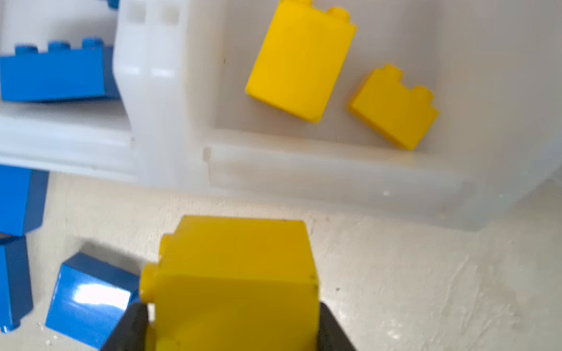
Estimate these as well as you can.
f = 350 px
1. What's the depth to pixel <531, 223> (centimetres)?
Approx. 18.5 cm
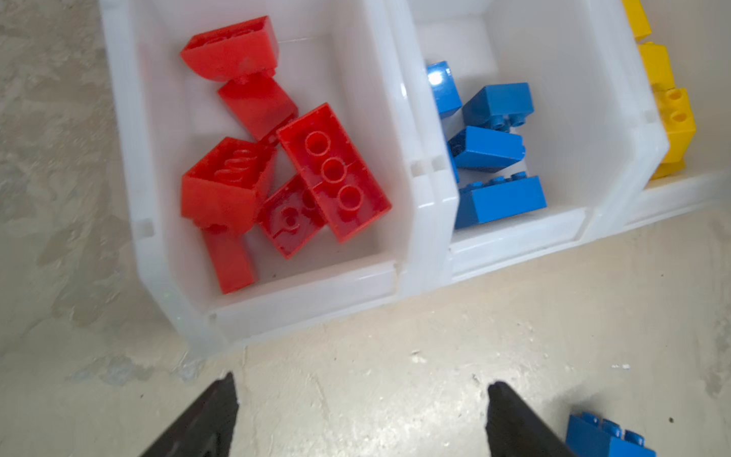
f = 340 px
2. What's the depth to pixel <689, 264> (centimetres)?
Approx. 26.2 cm
